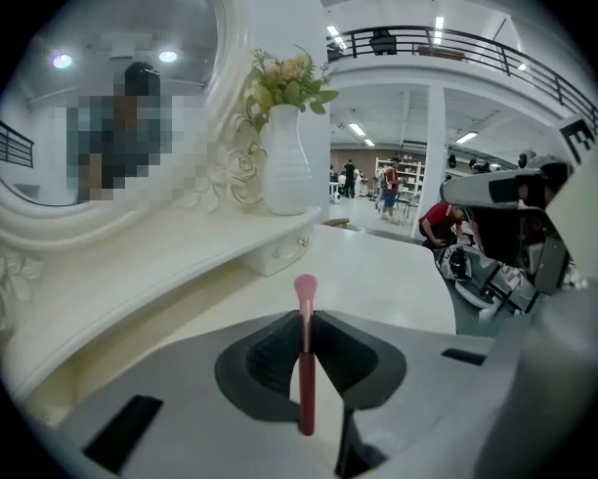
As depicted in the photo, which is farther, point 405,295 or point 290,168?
point 290,168

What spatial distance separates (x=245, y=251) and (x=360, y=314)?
17.3 cm

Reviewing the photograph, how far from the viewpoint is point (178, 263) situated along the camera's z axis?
14.3 centimetres

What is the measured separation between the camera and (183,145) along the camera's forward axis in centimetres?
16.7

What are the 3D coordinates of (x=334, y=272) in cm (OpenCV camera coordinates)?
(6.6, 6.1, 26.3)

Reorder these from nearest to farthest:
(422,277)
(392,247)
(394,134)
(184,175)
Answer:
1. (184,175)
2. (422,277)
3. (392,247)
4. (394,134)

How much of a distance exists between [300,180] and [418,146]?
5.128 m

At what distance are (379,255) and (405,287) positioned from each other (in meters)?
0.106

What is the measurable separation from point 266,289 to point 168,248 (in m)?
0.163

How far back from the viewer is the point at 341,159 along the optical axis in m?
4.137

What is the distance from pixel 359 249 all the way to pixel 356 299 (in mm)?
158

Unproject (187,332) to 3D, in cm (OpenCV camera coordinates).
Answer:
(-14.9, 12.4, 15.0)

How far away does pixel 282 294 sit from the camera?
21.9 cm

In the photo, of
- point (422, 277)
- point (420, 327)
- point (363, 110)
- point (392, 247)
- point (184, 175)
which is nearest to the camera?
point (420, 327)

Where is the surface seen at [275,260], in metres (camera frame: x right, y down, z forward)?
(-0.042, 0.037, 0.252)

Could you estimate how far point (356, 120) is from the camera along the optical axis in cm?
306.1

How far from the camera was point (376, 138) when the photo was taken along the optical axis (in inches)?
135.37

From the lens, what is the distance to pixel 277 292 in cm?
22.3

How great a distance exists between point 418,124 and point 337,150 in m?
2.377

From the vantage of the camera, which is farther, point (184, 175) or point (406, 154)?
point (406, 154)

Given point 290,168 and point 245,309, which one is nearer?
point 245,309

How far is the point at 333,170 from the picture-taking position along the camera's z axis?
435.7cm

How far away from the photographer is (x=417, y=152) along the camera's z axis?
316.2cm
